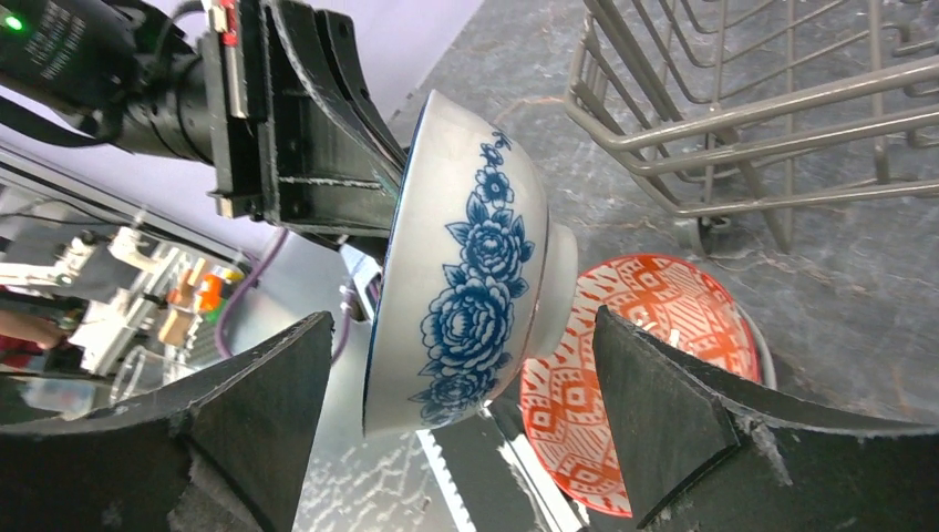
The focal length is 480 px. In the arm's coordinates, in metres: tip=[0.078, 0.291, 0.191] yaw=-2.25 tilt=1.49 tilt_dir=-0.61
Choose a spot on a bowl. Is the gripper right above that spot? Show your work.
Bowl: at (481, 261)
Going straight down, the gripper lands at: (676, 432)
Error right in the image ~ 0.026 m, ignoring height (the point only appears left of the landing spot because of the viewpoint)
Error up in the image ~ 0.000 m
Image right, in the arm's axes = (cos(yaw), sin(yaw)) = (cos(-2.25), sin(-2.25)) = (-0.628, -0.778)
Image up, in the arm's axes = (-sin(yaw), cos(yaw)) = (0.778, -0.628)
Move = error right * image right + error up * image up = 0.026 * (-0.628, -0.778) + 0.000 * (0.778, -0.628) = (-0.016, -0.020) m
Goal = tip + move = (0.078, 0.291) + (-0.016, -0.020) = (0.062, 0.271) m
Length of the move = sqrt((-0.016)**2 + (-0.020)**2) = 0.026 m
Lined up (within 0.02 m)? 0.026 >= 0.02, so no
